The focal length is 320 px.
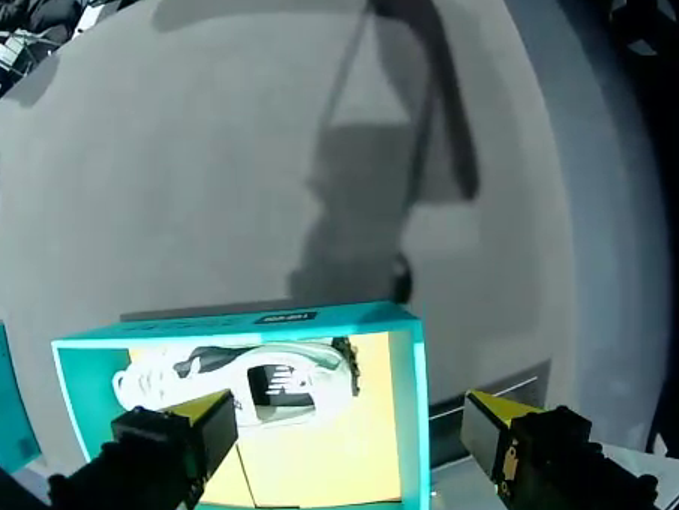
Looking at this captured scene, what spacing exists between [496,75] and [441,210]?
0.238 m

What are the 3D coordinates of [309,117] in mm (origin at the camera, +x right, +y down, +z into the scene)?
(-39, -170, 368)

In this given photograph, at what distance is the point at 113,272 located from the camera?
1.191ft

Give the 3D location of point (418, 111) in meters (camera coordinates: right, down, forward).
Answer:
(0.097, -0.184, 0.367)

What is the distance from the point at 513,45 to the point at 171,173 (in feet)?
1.781

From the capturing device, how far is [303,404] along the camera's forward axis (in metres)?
0.304

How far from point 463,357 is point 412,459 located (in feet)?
0.496

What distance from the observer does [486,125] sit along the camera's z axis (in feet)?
1.202

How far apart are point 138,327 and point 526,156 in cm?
52.5

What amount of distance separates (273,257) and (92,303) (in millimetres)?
300

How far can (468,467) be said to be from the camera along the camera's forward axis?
33.1cm

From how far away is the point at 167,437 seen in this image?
2.49 inches

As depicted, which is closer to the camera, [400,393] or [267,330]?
[267,330]

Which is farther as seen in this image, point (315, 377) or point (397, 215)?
point (397, 215)

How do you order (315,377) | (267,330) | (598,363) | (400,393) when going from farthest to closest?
(598,363) > (400,393) > (315,377) > (267,330)

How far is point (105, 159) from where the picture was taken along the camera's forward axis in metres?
0.370

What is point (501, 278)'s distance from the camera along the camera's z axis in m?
0.359

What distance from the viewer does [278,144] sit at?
367 millimetres

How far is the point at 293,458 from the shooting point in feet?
1.137

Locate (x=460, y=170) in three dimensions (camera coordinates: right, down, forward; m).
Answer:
(0.148, -0.108, 0.364)

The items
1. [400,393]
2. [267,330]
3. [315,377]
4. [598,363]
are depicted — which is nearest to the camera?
[267,330]

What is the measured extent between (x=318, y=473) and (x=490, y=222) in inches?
15.50

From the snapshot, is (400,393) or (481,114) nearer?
(400,393)
